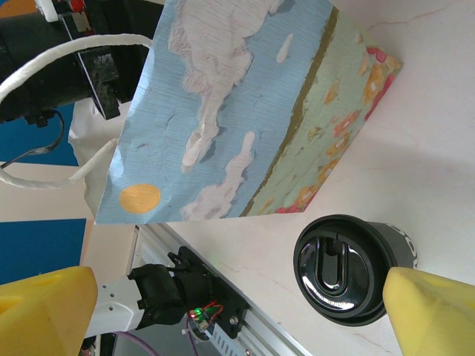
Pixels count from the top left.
> Could you check whether the gripper is right or left of the coffee in this image?
left
> If you use the coffee as a reference, is the bag near (245,111) on the left or the right in the photo?
left
> In the image, to move the coffee to the bag near (245,111), is the direction down or up?
up
